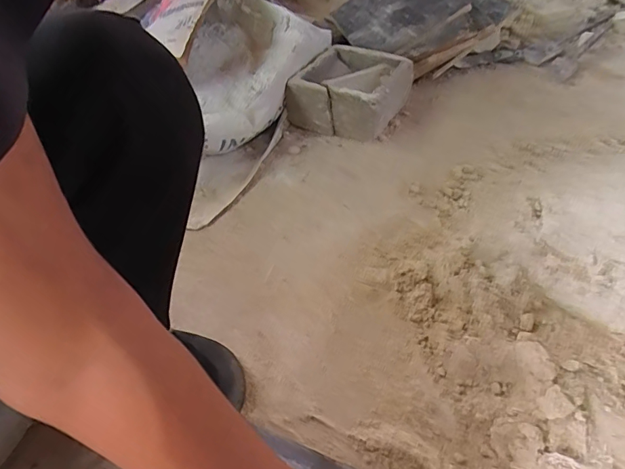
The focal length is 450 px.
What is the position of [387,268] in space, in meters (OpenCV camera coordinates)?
(0.115, 0.052, 0.698)

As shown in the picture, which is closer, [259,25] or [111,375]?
[111,375]

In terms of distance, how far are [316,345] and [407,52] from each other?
663 mm

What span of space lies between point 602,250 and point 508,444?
28.1 cm

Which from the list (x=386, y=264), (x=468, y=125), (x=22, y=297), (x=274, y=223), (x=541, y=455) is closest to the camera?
(x=22, y=297)

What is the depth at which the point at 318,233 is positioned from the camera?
0.758 m

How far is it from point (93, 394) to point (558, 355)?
1.806 ft

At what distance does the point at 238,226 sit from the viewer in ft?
2.540

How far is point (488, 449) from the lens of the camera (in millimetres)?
530

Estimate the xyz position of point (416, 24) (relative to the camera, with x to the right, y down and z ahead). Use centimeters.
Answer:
(22.1, -44.8, 96.7)

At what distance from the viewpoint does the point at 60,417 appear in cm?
23.1

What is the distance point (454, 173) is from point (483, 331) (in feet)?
1.101

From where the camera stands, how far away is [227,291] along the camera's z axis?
27.34 inches

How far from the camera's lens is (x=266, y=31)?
99.4 centimetres

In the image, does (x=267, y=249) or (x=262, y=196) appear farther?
(x=262, y=196)

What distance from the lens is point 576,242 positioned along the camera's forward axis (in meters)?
0.618

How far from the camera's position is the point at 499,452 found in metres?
0.522

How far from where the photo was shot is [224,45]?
3.359 feet

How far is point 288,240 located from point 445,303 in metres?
0.265

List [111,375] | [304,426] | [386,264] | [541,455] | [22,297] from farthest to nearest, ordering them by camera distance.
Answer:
[386,264]
[304,426]
[541,455]
[111,375]
[22,297]

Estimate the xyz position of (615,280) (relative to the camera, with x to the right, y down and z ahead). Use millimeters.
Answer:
(384, 59, 575)

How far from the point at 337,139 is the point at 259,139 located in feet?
0.506

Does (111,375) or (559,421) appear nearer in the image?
(111,375)
